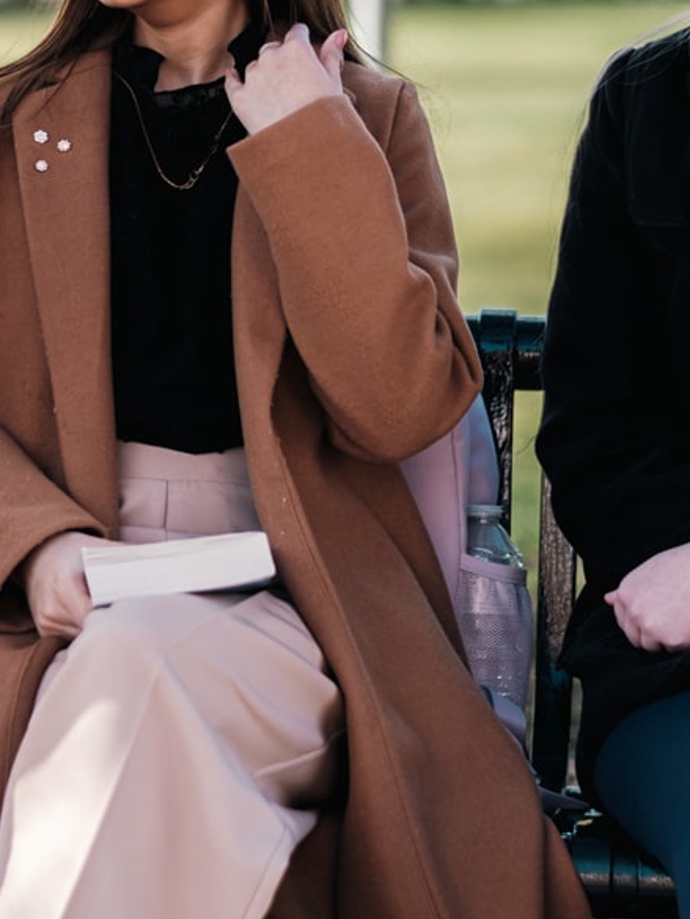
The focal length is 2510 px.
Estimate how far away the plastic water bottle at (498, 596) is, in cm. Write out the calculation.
Edge pixels: (491, 503), (517, 711)
Real span ≈ 29.8 cm
Span in the image = √((517 - 491)² + (711 - 503)²) = 210 px
Depth = focal length × real span / span in the image = 2510 × 29.8 / 210 = 356.2 cm
